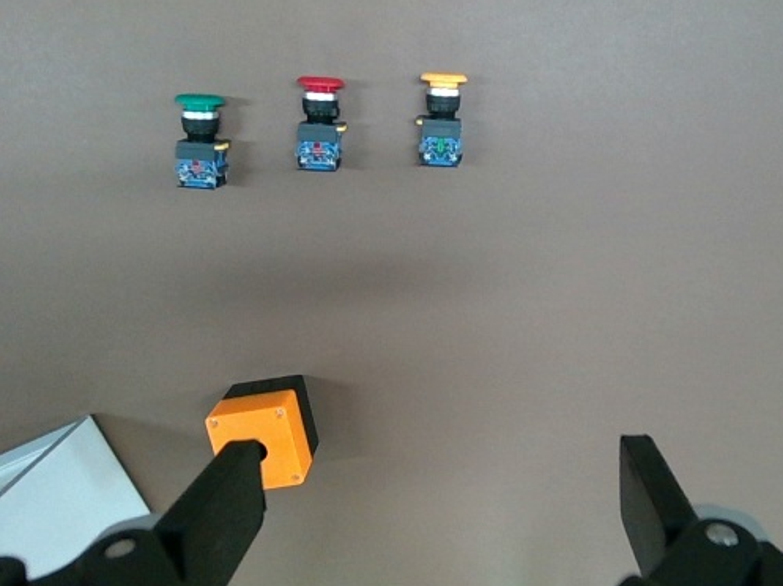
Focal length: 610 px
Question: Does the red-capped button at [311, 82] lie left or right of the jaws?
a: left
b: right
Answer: a

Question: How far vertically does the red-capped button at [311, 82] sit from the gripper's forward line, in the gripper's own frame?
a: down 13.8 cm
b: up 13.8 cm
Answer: b

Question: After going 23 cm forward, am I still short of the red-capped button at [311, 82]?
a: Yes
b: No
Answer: a

